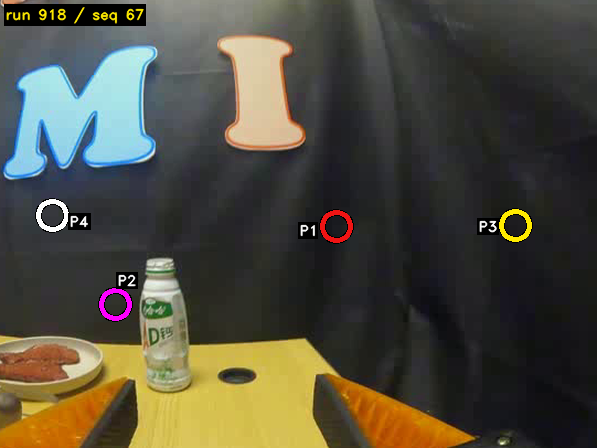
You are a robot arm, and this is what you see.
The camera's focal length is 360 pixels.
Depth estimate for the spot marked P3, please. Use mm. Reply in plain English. Around 512 mm.
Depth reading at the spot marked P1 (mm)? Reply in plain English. I'd say 716 mm.
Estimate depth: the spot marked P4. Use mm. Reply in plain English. I'd say 574 mm.
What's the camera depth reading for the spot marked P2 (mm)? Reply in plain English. About 590 mm from the camera.
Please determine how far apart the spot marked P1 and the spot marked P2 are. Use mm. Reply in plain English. Straight line: 458 mm.
